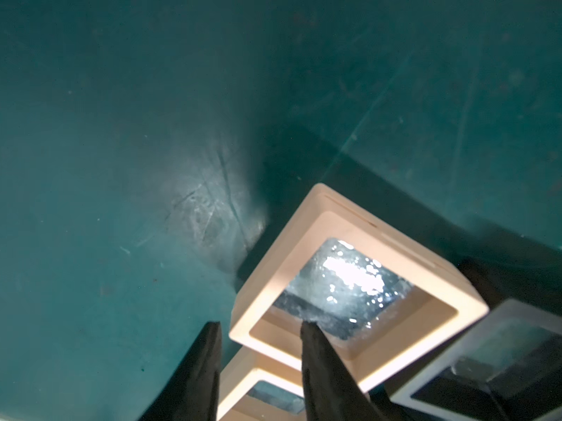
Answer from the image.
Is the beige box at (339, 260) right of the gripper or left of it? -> From what I can see, right.
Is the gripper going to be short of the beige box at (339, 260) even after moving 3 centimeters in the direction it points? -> No.
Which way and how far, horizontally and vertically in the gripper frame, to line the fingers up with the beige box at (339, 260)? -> It's 3.1 centimeters to the right and 2.5 centimeters up in the gripper's frame.
